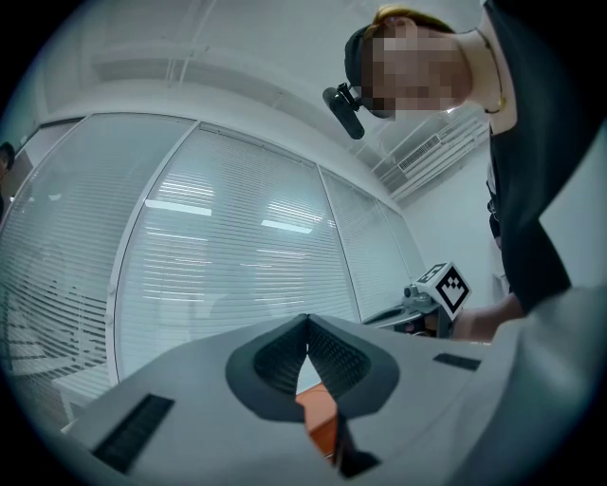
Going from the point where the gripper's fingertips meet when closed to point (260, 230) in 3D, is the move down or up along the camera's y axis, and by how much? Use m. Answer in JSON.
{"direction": "up", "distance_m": 0.111}

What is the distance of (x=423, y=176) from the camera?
1.920m

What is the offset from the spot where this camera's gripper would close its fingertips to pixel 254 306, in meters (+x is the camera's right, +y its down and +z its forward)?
(-0.201, 0.194, 0.399)

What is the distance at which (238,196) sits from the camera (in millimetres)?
680

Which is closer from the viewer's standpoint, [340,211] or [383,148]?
[340,211]

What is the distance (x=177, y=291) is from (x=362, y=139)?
9.251 ft

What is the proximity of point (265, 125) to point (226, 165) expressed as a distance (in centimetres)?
78.1

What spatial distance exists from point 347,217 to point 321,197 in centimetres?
27.6

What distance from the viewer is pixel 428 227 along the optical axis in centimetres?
211.7

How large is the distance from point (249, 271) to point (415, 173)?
291.1 cm

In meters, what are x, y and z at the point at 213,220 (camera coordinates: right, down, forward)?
(-0.395, -0.093, 0.558)

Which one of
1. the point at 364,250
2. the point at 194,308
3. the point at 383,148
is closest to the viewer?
the point at 194,308

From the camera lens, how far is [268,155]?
0.984 metres

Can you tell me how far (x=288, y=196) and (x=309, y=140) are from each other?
3.784 ft

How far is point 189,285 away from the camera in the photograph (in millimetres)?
410

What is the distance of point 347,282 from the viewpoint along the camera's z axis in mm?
834

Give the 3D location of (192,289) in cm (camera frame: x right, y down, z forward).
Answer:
(-39.3, 16.4, 41.1)

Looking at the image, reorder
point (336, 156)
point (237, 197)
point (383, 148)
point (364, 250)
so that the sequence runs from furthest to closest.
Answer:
point (383, 148)
point (336, 156)
point (364, 250)
point (237, 197)

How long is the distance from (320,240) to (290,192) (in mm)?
378

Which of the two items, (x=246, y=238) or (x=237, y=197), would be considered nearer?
(x=246, y=238)

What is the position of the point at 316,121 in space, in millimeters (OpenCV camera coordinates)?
(172, -1801, 1747)

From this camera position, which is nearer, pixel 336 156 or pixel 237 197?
pixel 237 197

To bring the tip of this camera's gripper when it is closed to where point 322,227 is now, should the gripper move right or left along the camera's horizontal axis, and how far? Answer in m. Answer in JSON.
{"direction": "right", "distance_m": 0.112}

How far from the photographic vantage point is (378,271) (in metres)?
1.088

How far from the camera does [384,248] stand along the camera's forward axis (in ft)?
4.362

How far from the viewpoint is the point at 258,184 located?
0.791 meters

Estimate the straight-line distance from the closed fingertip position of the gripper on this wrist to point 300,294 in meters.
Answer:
0.562
